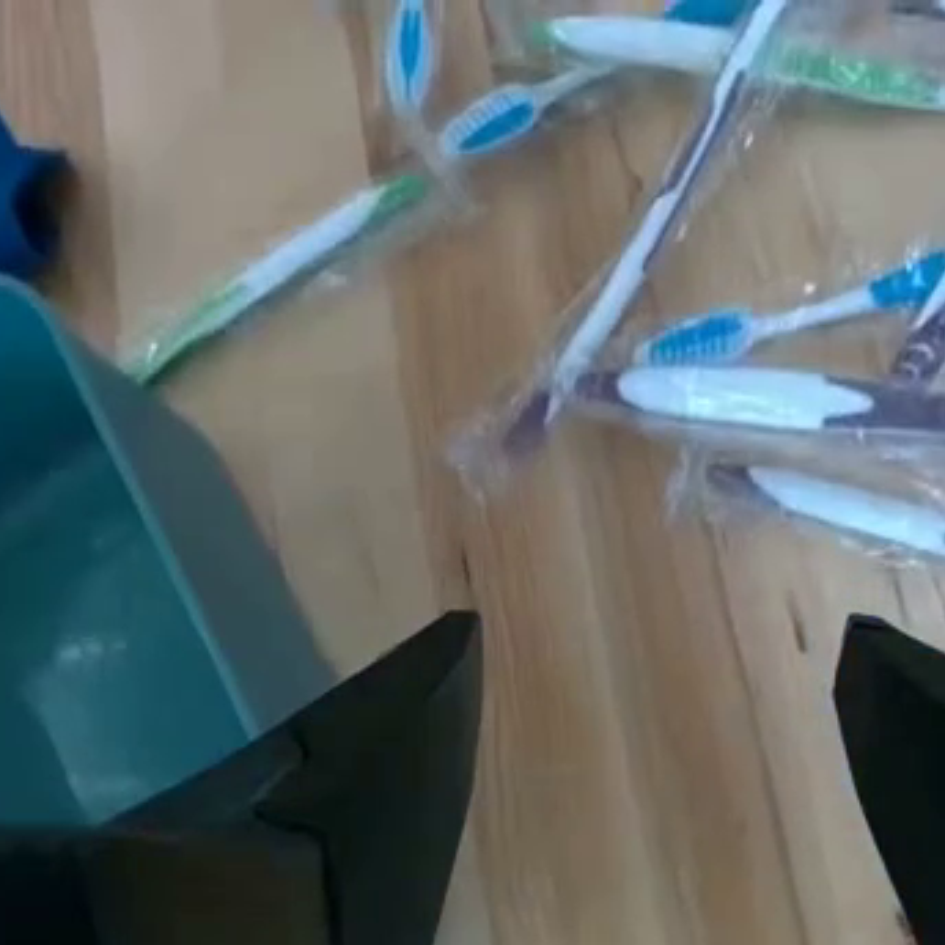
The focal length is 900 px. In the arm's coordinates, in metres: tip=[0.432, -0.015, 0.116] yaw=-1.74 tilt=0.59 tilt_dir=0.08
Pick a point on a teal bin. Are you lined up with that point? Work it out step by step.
Teal bin: at (6, 641)
Going straight down, the gripper lands at: (699, 670)
Gap right in the image ≈ -0.203 m
Gap up in the image ≈ 0.008 m
Image right, in the arm's axes = (cos(yaw), sin(yaw)) = (cos(-1.74), sin(-1.74)) = (-0.168, -0.986)
Image up, in the arm's axes = (-sin(yaw), cos(yaw)) = (0.986, -0.168)
Move = gap right · image right + gap up · image up = -0.203 · (-0.168, -0.986) + 0.008 · (0.986, -0.168) = (0.042, 0.199) m
Goal = tip + move = (0.432, -0.015) + (0.042, 0.199) = (0.474, 0.184) m
Length of the move = √(0.042² + 0.199²) = 0.203 m
Lined up (within 0.02 m)? 0.203 ≥ 0.02, so no
